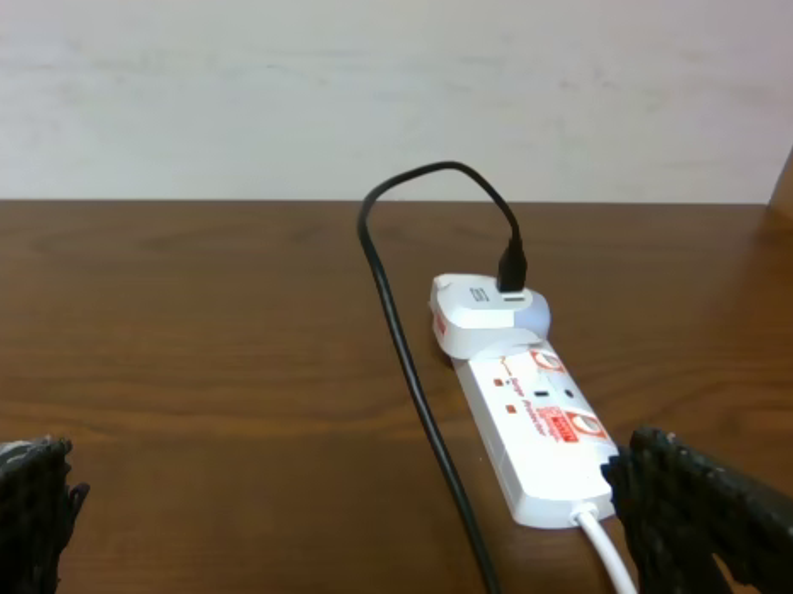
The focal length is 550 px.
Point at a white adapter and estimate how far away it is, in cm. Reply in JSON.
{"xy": [548, 443], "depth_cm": 28.9}
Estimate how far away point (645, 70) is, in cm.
57.1
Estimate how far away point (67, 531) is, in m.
0.096
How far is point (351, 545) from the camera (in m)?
0.260
